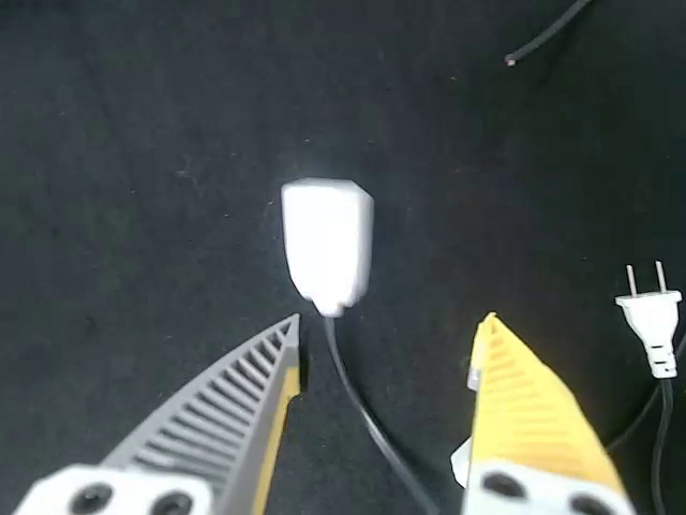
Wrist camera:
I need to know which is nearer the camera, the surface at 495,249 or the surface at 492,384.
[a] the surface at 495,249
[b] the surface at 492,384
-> b
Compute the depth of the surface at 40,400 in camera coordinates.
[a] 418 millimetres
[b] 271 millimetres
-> b
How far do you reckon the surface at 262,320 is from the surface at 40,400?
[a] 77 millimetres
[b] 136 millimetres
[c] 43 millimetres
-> b
